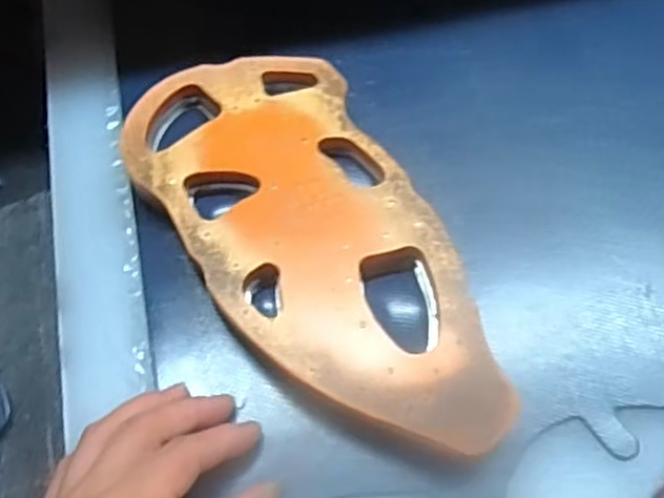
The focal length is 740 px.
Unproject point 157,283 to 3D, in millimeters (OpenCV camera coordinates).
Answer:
(-85, 17, 357)

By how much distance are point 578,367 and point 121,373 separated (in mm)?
207

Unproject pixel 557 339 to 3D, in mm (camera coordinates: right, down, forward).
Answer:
(104, 42, 341)

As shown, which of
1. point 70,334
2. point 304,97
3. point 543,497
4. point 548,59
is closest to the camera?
point 543,497

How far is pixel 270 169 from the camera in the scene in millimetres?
358

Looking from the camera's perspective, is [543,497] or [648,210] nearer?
[543,497]

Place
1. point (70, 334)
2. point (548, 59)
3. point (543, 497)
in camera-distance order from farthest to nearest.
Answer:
point (548, 59) → point (70, 334) → point (543, 497)

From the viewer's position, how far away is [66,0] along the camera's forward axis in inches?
17.47

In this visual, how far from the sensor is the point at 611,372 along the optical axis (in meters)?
0.334

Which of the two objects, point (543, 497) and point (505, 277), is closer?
point (543, 497)

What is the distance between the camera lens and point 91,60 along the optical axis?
42.5 cm

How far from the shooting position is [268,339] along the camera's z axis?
0.315 metres

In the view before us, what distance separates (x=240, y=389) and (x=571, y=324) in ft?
0.512

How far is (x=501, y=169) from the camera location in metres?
0.388

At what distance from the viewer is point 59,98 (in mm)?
412

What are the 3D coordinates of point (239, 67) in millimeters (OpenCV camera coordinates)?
(-49, -96, 390)

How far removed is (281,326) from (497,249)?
0.118 metres

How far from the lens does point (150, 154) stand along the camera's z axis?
35.9cm

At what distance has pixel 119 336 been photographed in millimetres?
343

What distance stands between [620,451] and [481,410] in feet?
0.217

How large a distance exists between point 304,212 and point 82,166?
12.9 cm

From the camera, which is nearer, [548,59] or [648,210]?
[648,210]

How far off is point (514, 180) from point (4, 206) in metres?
0.286
